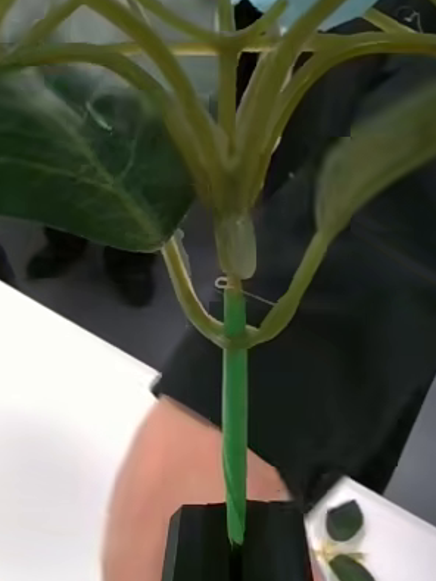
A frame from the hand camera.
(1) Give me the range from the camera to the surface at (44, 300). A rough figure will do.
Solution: approx. 1874 mm
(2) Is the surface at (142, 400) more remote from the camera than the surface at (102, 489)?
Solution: yes
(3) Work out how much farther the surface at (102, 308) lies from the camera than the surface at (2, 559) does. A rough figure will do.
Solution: approx. 1418 mm
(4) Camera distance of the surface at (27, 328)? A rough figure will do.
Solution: approx. 644 mm
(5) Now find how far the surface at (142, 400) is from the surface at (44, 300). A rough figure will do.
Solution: approx. 1392 mm
